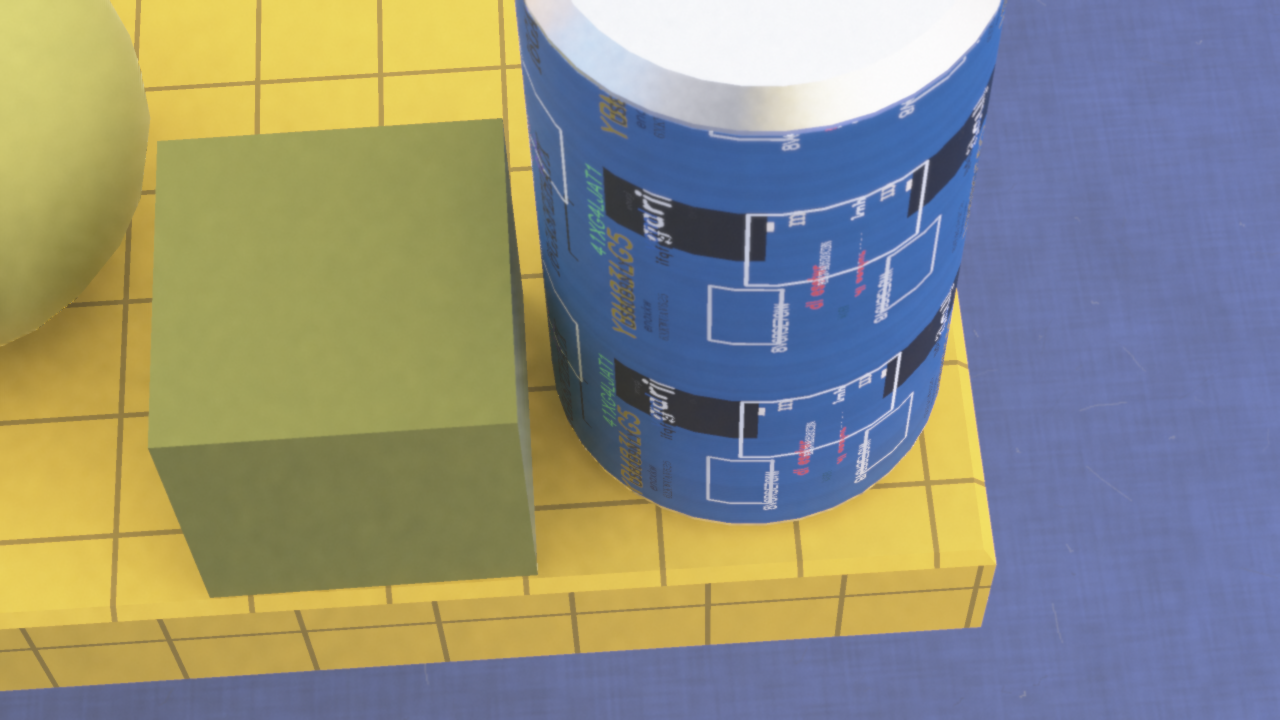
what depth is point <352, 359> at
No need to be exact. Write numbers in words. thirty-seven centimetres
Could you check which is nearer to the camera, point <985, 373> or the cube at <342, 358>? the cube at <342, 358>
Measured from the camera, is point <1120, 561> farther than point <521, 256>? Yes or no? yes
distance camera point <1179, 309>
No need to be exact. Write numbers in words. one hundred eighteen centimetres
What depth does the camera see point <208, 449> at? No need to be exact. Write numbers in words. thirty-seven centimetres
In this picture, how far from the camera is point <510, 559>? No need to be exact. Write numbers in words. forty-one centimetres
